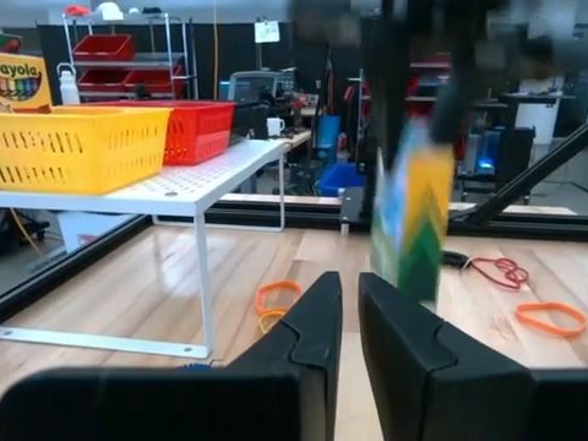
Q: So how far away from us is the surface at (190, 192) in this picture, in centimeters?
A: 30.2 centimeters
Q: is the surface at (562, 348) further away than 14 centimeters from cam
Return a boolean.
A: true
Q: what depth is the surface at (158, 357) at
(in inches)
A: 13.1 inches
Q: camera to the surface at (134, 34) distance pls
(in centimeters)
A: 411.3 centimeters
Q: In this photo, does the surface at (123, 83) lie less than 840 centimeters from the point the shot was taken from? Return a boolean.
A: true
